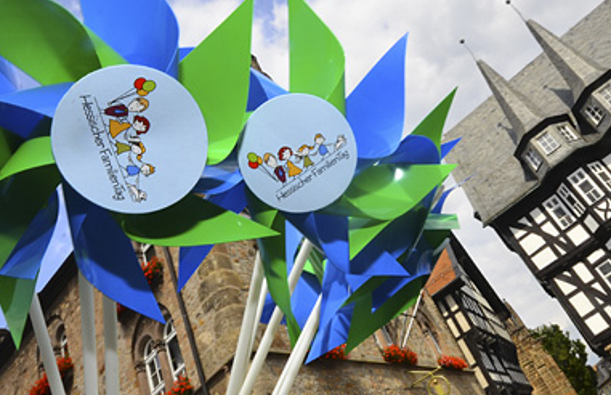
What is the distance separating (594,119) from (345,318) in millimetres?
20647

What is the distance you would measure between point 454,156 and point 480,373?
33.8 ft

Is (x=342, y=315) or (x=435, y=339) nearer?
(x=342, y=315)

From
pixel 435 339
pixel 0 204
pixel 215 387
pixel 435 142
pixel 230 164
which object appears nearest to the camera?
pixel 0 204

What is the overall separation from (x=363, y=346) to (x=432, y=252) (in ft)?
32.3

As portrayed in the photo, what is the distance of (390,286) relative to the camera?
1.66 m

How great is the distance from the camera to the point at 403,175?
1632 mm

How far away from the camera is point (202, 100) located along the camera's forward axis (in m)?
1.37

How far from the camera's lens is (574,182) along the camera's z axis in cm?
1871

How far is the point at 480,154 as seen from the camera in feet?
79.1

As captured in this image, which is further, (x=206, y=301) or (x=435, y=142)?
(x=206, y=301)

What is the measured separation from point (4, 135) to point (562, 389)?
77.6ft

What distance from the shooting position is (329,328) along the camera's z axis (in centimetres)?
194

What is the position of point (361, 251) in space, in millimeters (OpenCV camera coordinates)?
(166, 157, 1562)

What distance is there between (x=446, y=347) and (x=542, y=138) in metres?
9.36

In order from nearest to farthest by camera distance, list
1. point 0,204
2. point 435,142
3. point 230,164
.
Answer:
1. point 0,204
2. point 230,164
3. point 435,142

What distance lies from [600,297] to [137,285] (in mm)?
19301

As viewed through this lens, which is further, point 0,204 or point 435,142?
point 435,142

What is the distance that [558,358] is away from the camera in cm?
2989

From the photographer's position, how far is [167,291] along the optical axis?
10361mm

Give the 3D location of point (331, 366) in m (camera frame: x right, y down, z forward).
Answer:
(0.48, 3.04, 9.59)

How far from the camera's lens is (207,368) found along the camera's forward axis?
29.1 ft

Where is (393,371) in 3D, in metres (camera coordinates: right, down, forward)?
(1.90, 3.73, 11.30)
